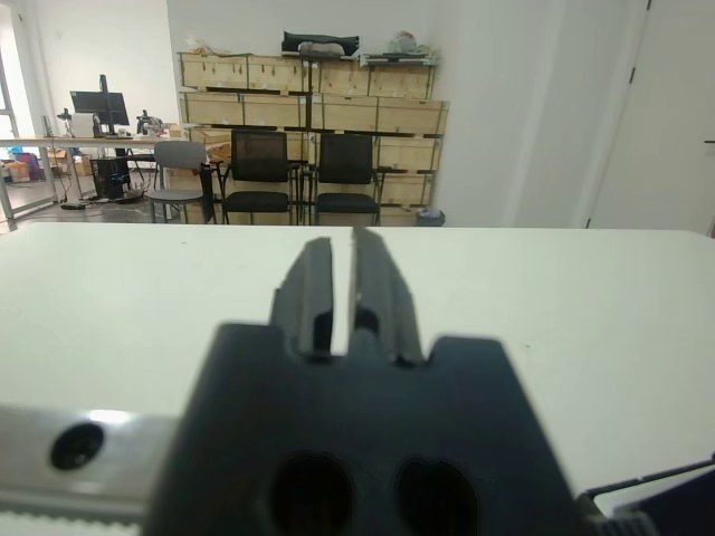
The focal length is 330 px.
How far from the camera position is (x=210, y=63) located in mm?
2635

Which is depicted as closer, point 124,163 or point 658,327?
point 658,327

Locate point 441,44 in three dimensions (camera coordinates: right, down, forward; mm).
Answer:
(797, -1732, 2519)

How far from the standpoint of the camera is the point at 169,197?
7.427 ft

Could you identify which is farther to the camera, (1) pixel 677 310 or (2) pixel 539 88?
(2) pixel 539 88

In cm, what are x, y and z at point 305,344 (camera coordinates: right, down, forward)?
(-0.7, 1.6, 6.9)

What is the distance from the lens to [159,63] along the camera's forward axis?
12.121 feet

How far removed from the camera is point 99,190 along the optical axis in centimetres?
379.2

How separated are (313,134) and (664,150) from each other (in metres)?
2.263

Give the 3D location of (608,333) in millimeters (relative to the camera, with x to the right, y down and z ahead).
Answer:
(276, 65, 334)

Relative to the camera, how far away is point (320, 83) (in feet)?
8.739

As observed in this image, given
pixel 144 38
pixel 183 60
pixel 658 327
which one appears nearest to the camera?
pixel 658 327

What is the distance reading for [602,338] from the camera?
32.4cm

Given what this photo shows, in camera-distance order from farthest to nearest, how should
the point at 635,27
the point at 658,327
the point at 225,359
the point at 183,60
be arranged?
1. the point at 183,60
2. the point at 635,27
3. the point at 658,327
4. the point at 225,359

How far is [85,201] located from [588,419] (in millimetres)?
4725

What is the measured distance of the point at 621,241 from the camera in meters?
0.627

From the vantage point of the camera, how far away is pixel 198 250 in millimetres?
520

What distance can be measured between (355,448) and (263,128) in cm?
297.9

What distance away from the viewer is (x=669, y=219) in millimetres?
1724

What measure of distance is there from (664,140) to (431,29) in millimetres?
1808

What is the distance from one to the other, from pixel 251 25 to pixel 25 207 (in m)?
2.993

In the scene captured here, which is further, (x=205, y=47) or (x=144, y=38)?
(x=144, y=38)

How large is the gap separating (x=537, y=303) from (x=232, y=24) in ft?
10.484
